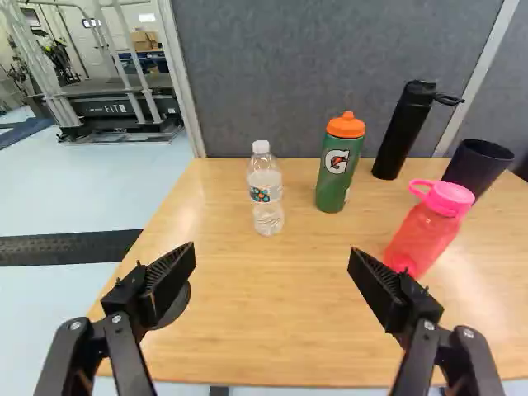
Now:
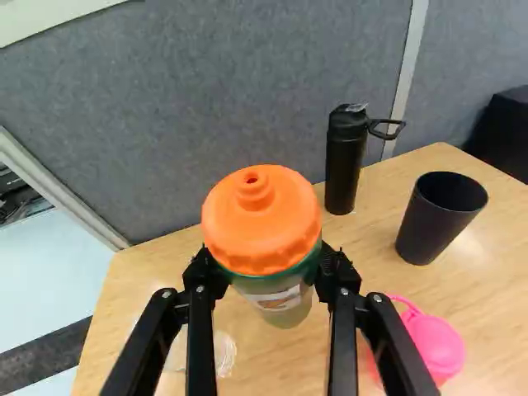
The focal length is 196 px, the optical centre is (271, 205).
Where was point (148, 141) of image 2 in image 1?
[259, 73]
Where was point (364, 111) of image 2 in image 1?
[434, 85]
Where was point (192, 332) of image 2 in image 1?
on the gripper
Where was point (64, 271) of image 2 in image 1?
[116, 190]
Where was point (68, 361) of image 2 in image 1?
[99, 256]
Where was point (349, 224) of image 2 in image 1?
[389, 186]
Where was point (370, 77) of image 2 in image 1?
[443, 76]
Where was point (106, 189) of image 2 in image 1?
[213, 101]
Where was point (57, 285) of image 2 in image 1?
[107, 199]
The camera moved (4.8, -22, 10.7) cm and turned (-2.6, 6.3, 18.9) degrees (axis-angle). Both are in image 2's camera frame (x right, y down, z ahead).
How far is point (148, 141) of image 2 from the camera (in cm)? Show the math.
Same point in image 1: (259, 73)
Lens distortion: small
Without the rotation = (259, 73) rotated by (2.6, -6.3, -18.9) degrees = (190, 72)
Disparity in y = 72 - 141 = -69 px
Pixels from centre = 72 - 205 = -133 px
Depth = (focal length * move down - pixels from centre * move ahead) / disparity = (196 * (-22) - (-133) * 10.7) / (-69) = (-4312 - (-1423.1)) / (-69) = -2888.9 / (-69) = 41.9 cm
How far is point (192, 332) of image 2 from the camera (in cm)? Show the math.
Same point in image 1: it moves with the camera, so can't triangulate
Depth ~ 9.7 cm
